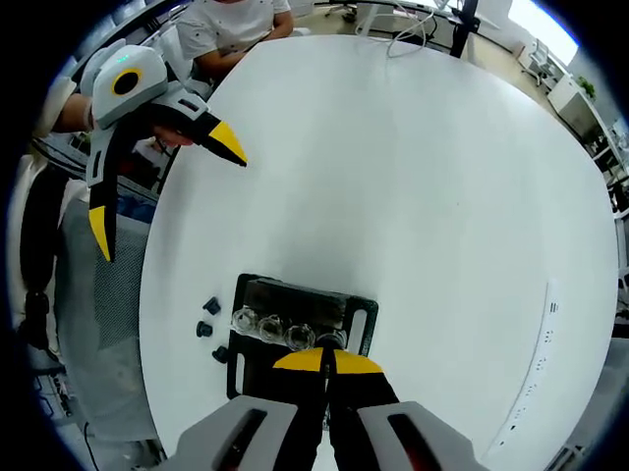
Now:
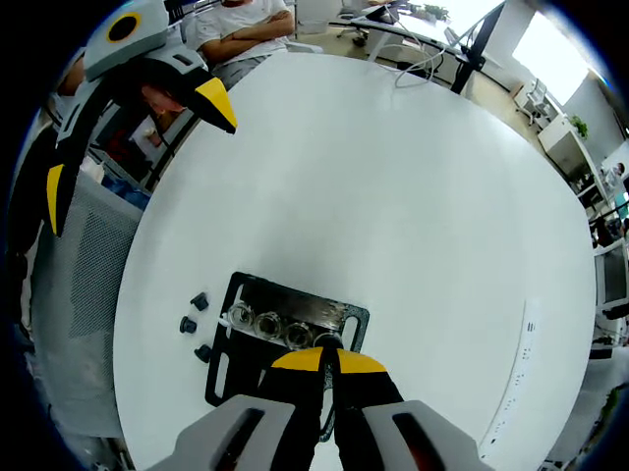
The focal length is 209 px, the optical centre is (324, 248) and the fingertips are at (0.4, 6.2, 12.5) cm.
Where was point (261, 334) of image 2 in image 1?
[265, 336]
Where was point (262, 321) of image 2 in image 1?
[265, 325]
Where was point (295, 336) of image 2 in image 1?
[299, 335]
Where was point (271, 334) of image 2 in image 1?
[276, 335]
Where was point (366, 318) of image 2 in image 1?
[375, 310]
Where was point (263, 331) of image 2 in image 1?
[268, 333]
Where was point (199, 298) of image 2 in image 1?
[210, 303]
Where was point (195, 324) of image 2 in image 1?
[210, 328]
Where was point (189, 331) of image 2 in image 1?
[205, 334]
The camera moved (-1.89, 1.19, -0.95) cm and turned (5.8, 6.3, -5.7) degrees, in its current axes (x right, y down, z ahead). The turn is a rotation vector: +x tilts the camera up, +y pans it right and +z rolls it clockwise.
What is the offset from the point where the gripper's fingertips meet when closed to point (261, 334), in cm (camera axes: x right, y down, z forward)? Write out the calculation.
Same point in image 1: (265, 336)
Lens distortion: small
With the camera's turn undone = (265, 336) rotated by (-5.8, -6.3, 5.7) degrees = (225, 358)
Shift in x = 225 − 261 = -36 px
Pixels from centre = 225 − 324 = -99 px
Depth = (focal length × move right − pixels from centre × move ahead) / shift = (209 × (-1.89) − (-99) × (-0.95)) / (-36) = (-395.01 − 94.05) / (-36) = -489.06 / (-36) = 13.6 cm
Right of the camera ≈ -4.5 cm
Down from the camera ≈ 6.1 cm
From the fingertips = (right, down, depth) − fingertips = (-4.5, 6.1, 13.6) − (0.4, 6.2, 12.5) = (-4.9, -0.1, 1.1) cm
Is that point where the fingertips would close? maybe
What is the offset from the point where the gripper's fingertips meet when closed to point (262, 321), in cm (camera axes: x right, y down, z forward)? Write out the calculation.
Same point in image 1: (265, 325)
Lens distortion: small
With the camera's turn undone = (265, 325) rotated by (-5.8, -6.3, 5.7) degrees = (227, 346)
Shift in x = 227 − 262 = -35 px
Pixels from centre = 227 − 324 = -97 px
Depth = (focal length × move right − pixels from centre × move ahead) / shift = (209 × (-1.89) − (-97) × (-0.95)) / (-35) = (-395.01 − 92.15) / (-35) = -487.16 / (-35) = 13.9 cm
Right of the camera ≈ -4.4 cm
Down from the camera ≈ 5.2 cm
From the fingertips = (right, down, depth) − fingertips = (-4.4, 5.2, 13.9) − (0.4, 6.2, 12.5) = (-4.8, -1.0, 1.4) cm
Is that point where the fingertips would close? maybe
